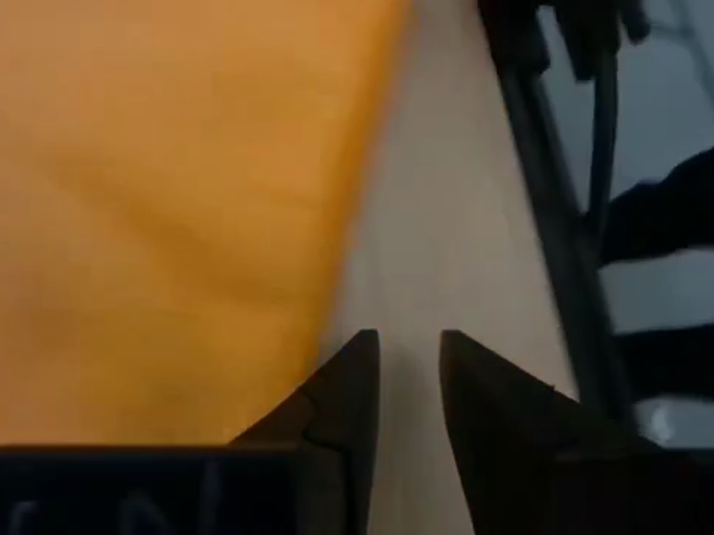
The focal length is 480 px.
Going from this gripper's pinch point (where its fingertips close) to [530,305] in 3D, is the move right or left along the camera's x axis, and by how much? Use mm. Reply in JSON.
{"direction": "right", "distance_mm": 35}

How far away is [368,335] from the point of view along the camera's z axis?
0.100 metres

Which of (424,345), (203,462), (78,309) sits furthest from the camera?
(424,345)

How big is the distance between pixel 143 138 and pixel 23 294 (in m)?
0.041

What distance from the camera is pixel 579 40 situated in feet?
0.471

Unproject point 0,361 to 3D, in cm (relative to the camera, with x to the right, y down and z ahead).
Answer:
(-6.4, 1.7, 8.7)

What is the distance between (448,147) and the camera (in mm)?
142

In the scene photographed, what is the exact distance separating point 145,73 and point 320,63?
0.149ft

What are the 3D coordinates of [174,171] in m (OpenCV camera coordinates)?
(-0.041, -0.021, 0.109)

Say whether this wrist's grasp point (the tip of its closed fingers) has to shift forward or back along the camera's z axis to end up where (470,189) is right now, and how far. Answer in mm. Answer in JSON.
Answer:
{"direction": "forward", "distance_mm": 30}

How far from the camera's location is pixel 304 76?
0.130 meters

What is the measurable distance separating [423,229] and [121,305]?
74 mm

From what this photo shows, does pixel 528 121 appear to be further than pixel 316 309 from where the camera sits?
Yes

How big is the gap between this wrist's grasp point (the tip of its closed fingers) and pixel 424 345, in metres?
0.009

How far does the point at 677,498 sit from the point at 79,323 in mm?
97

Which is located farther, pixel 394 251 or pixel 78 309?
pixel 394 251

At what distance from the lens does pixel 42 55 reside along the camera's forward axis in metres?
0.106

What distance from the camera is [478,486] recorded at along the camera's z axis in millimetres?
79

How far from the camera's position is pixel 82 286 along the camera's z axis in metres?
0.095

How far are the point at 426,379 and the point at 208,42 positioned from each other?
10.0cm

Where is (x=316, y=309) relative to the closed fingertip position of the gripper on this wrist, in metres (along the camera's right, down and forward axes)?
(-0.022, -0.010, 0.001)

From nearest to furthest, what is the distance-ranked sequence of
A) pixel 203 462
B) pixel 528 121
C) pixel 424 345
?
1. pixel 203 462
2. pixel 424 345
3. pixel 528 121

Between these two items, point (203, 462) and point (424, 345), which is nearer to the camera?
point (203, 462)

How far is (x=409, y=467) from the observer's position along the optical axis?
0.106 m

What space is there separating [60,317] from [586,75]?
15.4 centimetres

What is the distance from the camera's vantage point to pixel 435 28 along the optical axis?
15.7cm

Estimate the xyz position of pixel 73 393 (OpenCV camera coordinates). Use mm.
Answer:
(-52, 23, 89)
